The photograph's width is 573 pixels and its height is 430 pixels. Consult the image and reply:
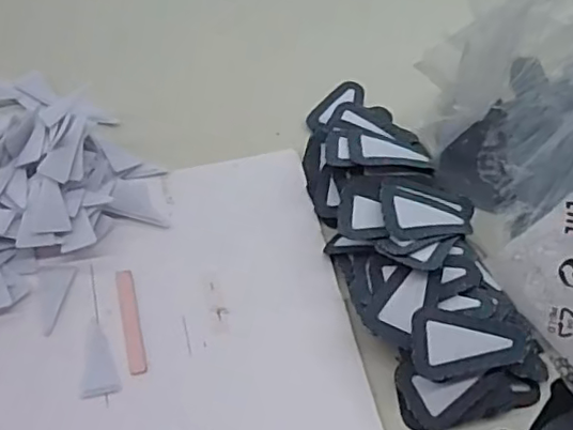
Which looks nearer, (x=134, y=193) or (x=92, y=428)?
(x=92, y=428)

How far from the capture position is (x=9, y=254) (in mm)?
413

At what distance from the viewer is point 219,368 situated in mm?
392

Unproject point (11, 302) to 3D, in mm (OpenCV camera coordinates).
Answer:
(-183, 58, 397)

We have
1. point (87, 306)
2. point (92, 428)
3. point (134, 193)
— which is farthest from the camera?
point (134, 193)

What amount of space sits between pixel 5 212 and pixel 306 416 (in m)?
0.25

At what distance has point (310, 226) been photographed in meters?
0.45

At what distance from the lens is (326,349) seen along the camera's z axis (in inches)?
15.99

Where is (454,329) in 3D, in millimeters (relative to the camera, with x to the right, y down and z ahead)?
(102, 69, 377)

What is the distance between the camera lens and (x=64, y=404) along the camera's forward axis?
1.219 feet

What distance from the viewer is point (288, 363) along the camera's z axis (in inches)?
15.75

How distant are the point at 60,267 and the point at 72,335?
2.01 inches

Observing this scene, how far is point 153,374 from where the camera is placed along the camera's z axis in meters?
0.39

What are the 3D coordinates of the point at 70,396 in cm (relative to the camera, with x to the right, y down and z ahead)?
(-13.5, 11.3, 37.5)

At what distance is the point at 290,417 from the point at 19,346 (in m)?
0.18

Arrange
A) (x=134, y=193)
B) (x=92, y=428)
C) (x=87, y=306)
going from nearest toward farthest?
(x=92, y=428) → (x=87, y=306) → (x=134, y=193)

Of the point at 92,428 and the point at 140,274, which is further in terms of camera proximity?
the point at 140,274

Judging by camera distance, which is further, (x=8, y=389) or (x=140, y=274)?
(x=140, y=274)

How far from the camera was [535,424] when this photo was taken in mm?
393

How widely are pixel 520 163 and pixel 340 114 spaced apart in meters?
0.14

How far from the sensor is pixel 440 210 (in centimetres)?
42.4

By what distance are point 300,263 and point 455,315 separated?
0.11m

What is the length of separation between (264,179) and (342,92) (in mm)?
114
